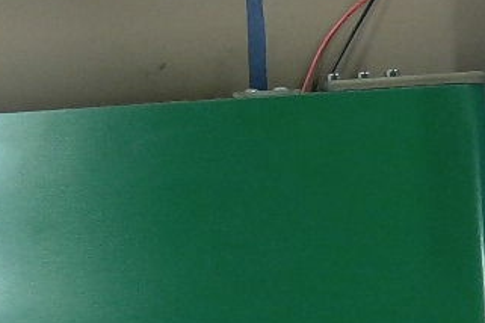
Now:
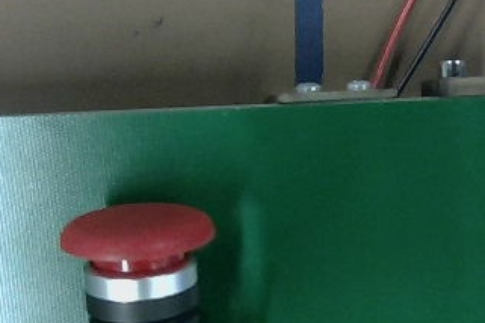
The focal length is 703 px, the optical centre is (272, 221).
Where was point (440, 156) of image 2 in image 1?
[326, 126]
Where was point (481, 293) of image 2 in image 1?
[356, 208]
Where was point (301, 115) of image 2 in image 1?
[245, 104]
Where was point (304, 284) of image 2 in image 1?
[250, 205]
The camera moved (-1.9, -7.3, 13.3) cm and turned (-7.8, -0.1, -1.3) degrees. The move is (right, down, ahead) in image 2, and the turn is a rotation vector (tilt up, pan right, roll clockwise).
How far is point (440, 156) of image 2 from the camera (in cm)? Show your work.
Same point in image 1: (326, 126)
Lens distortion: small
With the camera's turn undone = (326, 126) rotated by (7.8, 0.1, 1.3) degrees = (332, 27)
Parallax in y = 27 - 156 = -129 px
Pixels from centre = 27 - 221 = -194 px
Depth = (focal length * move down - pixels from centre * move ahead) / parallax = (703 * (-7.3) - (-194) * 13.3) / (-129) = (-5131.9 - (-2580.2)) / (-129) = -2551.7 / (-129) = 19.8 cm
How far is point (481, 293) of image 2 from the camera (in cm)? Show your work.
Same point in image 1: (356, 208)
Lens distortion: small
With the camera's turn undone = (356, 208) rotated by (7.8, 0.1, 1.3) degrees = (360, 113)
Parallax in y = 113 - 293 = -180 px
Pixels from centre = 113 - 221 = -108 px
Depth = (focal length * move down - pixels from centre * move ahead) / parallax = (703 * (-7.3) - (-108) * 13.3) / (-180) = (-5131.9 - (-1436.4)) / (-180) = -3695.5 / (-180) = 20.5 cm
